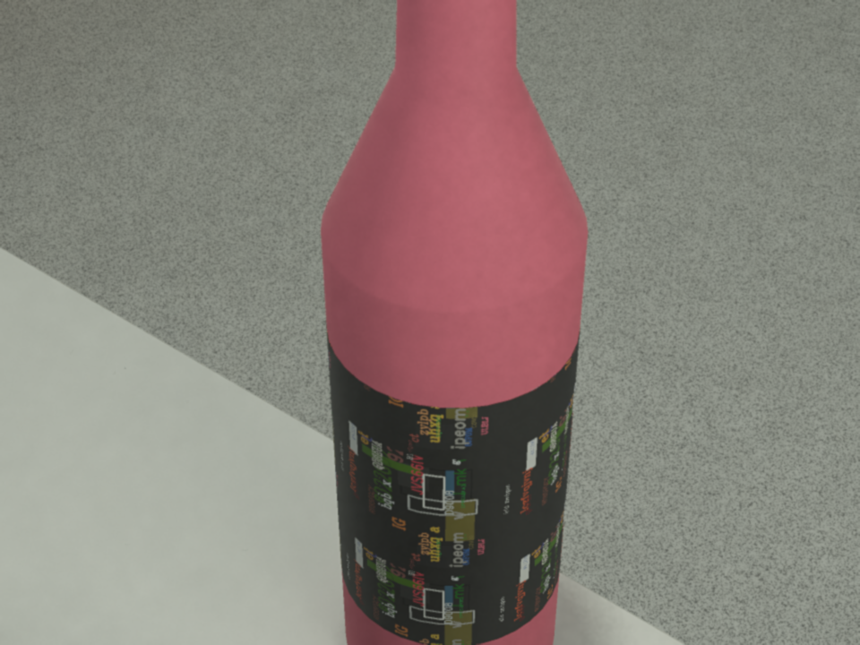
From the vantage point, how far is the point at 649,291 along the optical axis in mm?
1807

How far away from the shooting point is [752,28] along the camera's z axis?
88.87 inches

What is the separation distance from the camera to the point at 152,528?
0.596m

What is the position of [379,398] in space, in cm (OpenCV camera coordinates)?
(-1.4, 2.2, 43.9)

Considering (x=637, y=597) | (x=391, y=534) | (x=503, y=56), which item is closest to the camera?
(x=503, y=56)

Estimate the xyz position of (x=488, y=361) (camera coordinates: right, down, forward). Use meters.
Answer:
(0.016, 0.011, 0.422)

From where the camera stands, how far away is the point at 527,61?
2.190 meters

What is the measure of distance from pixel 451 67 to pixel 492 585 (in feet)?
0.591

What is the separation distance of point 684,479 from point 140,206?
783 millimetres

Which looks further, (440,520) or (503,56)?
(440,520)

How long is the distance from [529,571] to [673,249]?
1.408m

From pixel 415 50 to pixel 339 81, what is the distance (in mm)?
1790

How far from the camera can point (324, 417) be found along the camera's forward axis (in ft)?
5.413

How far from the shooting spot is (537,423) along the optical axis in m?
0.449

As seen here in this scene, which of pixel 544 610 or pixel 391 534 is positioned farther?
pixel 544 610

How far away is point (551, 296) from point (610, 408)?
1256mm

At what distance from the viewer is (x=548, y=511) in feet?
1.586

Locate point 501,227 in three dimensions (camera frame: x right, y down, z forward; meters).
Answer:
(0.019, -0.025, 0.404)

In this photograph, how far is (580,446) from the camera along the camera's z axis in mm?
1617

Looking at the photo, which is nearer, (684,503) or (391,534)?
(391,534)

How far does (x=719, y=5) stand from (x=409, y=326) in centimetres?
200.0

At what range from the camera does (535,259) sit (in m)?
0.411

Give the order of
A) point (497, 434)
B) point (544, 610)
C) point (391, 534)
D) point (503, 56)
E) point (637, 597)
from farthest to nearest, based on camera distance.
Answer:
point (637, 597)
point (544, 610)
point (391, 534)
point (497, 434)
point (503, 56)
